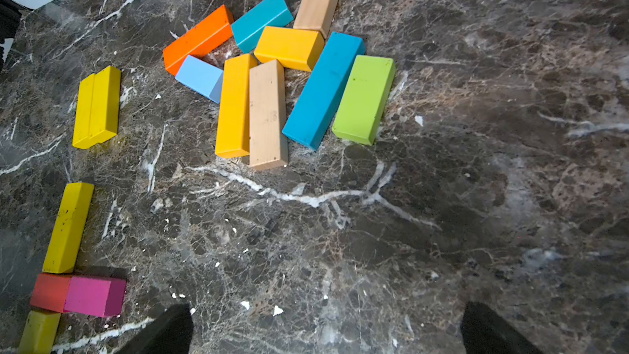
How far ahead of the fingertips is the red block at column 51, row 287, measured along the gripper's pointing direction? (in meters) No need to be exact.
About 0.13 meters
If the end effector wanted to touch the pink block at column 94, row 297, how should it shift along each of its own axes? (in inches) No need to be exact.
Left: 8 inches, down: 5 inches, forward: 4 inches
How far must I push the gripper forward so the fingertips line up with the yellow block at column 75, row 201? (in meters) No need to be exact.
About 0.18 meters
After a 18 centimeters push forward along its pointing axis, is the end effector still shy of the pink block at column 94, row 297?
No
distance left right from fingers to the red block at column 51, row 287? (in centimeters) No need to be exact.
Left: 28 centimeters
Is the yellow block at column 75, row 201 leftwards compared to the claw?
Yes
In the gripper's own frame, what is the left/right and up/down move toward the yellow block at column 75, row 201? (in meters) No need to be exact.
Left: 0.27 meters, down: 0.08 meters
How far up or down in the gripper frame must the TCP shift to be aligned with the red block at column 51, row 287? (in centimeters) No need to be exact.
Down: 14 centimeters
